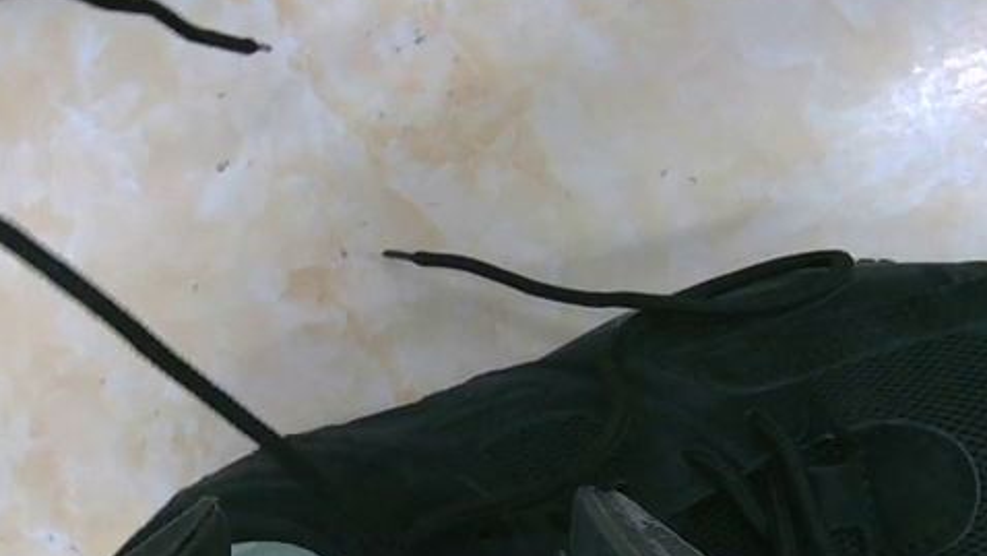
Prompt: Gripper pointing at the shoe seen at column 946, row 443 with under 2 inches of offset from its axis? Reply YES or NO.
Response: NO

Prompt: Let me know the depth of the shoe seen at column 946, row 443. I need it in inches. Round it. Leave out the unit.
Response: 7

